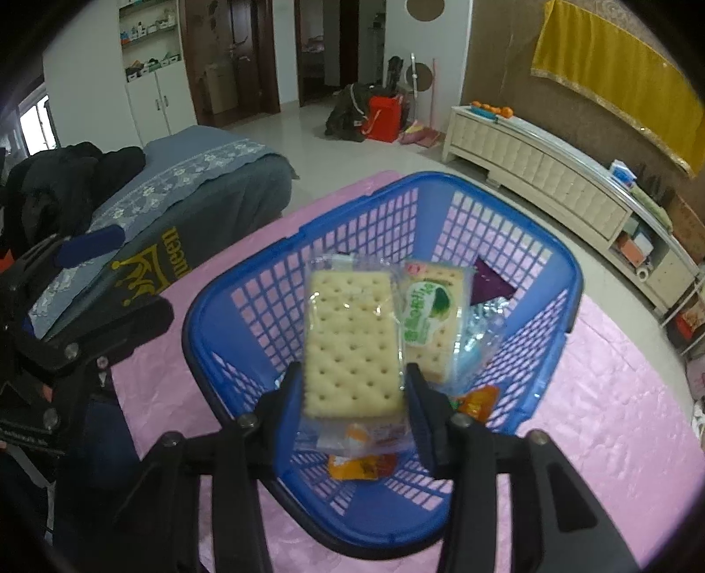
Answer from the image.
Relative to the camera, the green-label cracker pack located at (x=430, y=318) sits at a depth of 188 millimeters.
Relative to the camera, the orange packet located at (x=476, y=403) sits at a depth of 143 millimeters.
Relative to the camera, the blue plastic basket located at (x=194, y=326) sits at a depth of 130 millimeters.
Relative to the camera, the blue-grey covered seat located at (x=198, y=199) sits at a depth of 482 millimeters.
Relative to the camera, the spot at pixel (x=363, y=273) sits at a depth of 152 millimeters.
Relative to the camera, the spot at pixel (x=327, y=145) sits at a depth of 1579 millimeters.
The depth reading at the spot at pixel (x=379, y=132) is 1580 millimeters.
